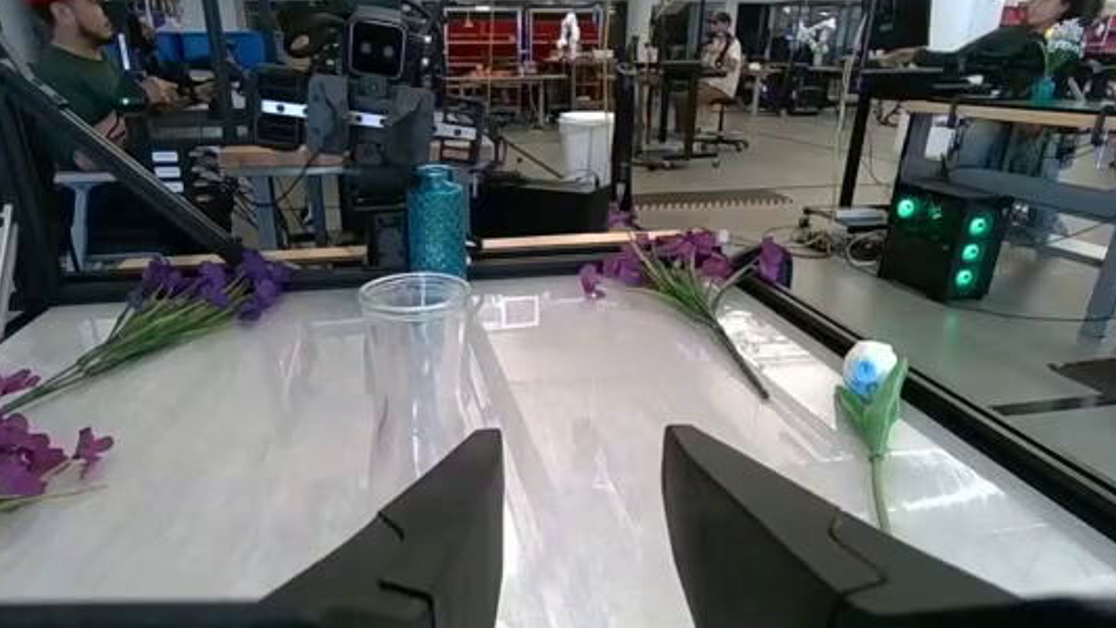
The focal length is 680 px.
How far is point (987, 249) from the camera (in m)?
3.208
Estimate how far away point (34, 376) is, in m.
0.518
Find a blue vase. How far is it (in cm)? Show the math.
Pixel: (437, 205)
Edge pixels: (410, 222), (464, 220)
Apparent size = √((464 - 410)² + (222 - 220)²) = 54 px
Real size ≈ 4.8 cm
Depth = focal length · real size / apparent size = 680 · 4.8 / 54 = 60.4 cm
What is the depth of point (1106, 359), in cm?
259.4
